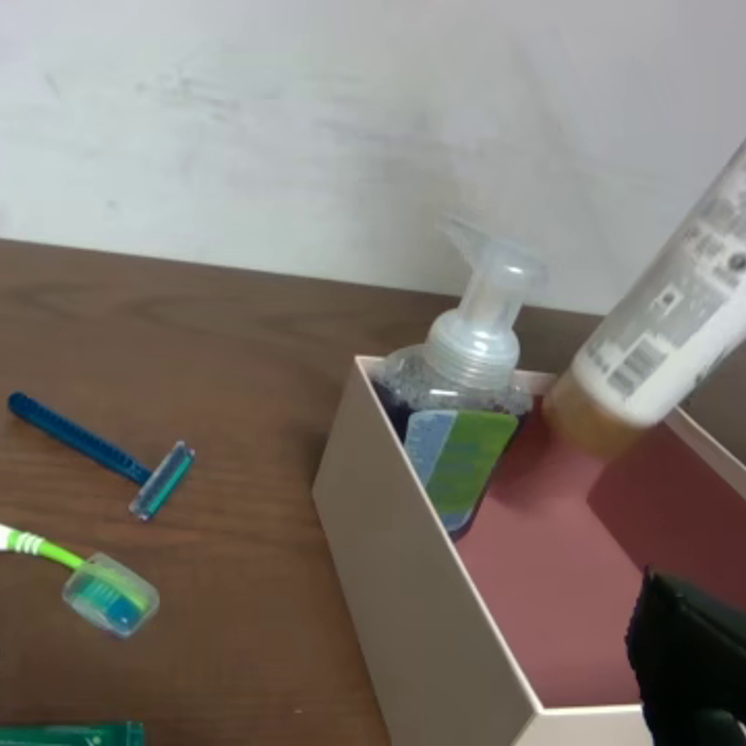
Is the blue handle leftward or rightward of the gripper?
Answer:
left
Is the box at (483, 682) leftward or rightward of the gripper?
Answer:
right
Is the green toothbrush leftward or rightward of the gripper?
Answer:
left
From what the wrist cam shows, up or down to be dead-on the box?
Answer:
down
